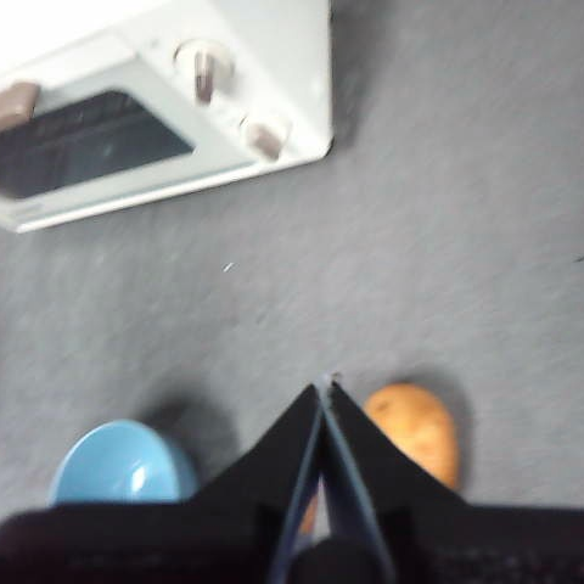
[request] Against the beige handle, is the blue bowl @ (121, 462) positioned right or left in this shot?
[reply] right
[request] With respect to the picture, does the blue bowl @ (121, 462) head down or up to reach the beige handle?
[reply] up
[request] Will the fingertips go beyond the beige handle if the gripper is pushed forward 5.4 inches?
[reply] no
